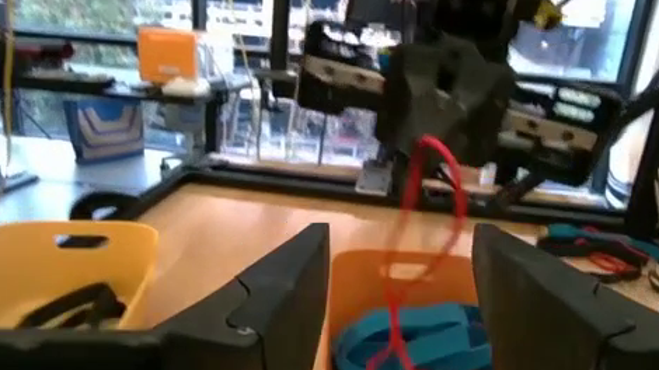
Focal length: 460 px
How far does the spot at pixel <46, 188> lie from the point of view of this shot?
(1) 1595 mm
(2) 5147 mm
(3) 2865 mm
(4) 9246 mm
Answer: 3
How far is the spot at pixel <145, 173> from where the picture was taken?
(1) 3222 mm
(2) 5463 mm
(3) 1900 mm
(4) 1120 mm
Answer: 1
From the camera's point of view, how much farther is the spot at pixel <138, 153> than the spot at pixel <530, 238>?
(1) 1431 mm
(2) 2885 mm
Answer: 2
Work out how much farther the spot at pixel <398, 196> lies from the camera than the spot at pixel <226, 316> does.
(1) 1161 mm
(2) 2049 mm
(3) 658 mm
Answer: 3
